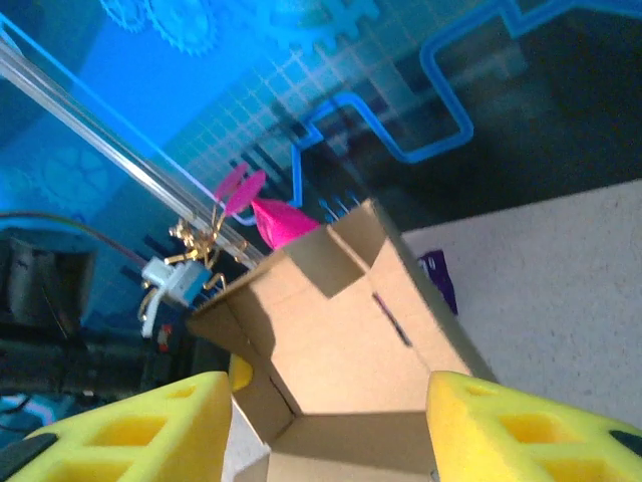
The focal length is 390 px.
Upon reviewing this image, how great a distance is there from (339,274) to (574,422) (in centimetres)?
16.4

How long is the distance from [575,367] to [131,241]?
83.7cm

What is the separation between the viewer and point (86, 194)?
0.819 meters

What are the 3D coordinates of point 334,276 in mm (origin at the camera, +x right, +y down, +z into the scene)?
(7, 18, 222)

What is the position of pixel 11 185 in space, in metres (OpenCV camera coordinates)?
(-0.587, -0.113, 0.733)

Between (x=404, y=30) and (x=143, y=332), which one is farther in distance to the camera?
(x=404, y=30)

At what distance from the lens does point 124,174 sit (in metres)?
0.878

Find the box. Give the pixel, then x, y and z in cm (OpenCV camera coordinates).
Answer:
(341, 341), at (1.4, 7.3, 29.5)

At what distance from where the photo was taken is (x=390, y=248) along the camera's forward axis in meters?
0.210

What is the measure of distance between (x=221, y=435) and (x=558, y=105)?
20.73 inches

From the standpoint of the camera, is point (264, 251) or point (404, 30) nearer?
point (404, 30)

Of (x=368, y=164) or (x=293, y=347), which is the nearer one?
(x=293, y=347)

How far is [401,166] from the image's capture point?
24.81 inches

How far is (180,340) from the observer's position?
12.76 inches

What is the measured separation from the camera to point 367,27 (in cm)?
47.7

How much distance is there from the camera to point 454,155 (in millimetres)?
574

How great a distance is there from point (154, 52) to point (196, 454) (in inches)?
27.93

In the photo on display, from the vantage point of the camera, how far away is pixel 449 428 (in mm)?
77
